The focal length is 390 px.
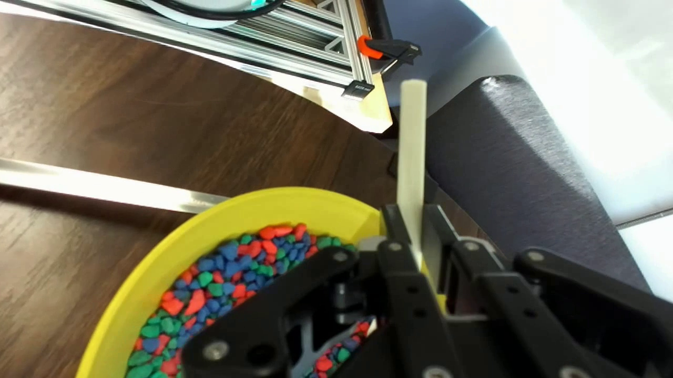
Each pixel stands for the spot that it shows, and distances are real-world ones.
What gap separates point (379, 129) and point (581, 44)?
107.3 centimetres

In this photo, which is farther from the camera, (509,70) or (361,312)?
(509,70)

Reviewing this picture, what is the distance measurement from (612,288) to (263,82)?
9.59 inches

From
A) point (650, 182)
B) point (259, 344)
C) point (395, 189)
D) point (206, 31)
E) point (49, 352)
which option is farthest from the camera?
point (650, 182)

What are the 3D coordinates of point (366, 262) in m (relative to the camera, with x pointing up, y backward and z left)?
(-0.024, -0.127, -0.009)

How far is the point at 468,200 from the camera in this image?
4.238ft

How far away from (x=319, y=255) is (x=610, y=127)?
145.8 centimetres

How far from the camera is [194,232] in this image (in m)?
0.151

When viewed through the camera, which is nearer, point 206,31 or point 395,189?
point 395,189

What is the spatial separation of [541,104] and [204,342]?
1480 millimetres

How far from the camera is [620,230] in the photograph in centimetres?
126.5

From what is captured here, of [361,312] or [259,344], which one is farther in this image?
[361,312]

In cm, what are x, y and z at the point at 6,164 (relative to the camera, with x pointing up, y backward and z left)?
(1.1, -16.8, 14.5)

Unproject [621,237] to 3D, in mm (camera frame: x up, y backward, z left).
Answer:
(-151, -1251, -914)

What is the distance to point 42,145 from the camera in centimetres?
19.0

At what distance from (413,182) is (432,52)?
139.8 cm

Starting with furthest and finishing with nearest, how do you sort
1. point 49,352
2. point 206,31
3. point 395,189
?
point 206,31
point 395,189
point 49,352

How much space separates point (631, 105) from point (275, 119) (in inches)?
53.36

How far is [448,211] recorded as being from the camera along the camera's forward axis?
1.098 feet

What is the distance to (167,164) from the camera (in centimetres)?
22.0

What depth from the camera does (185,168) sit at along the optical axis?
22.4 cm

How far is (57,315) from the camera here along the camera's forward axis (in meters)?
0.167

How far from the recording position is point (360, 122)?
56.7 cm
